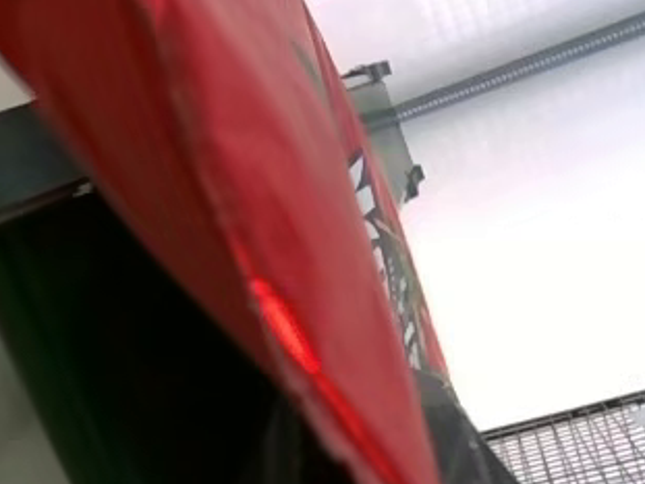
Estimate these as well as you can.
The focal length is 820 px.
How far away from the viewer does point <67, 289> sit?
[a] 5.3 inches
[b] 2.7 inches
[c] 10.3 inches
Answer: [a]
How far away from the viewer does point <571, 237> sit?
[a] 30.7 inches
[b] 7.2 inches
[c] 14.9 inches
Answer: [a]
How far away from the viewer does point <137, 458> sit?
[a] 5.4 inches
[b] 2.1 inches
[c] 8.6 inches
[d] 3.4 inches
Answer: [a]
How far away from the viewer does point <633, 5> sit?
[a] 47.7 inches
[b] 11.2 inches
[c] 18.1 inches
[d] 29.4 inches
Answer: [d]
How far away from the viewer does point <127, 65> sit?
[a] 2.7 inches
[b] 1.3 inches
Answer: [a]
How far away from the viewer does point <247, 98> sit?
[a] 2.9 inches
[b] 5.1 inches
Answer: [a]
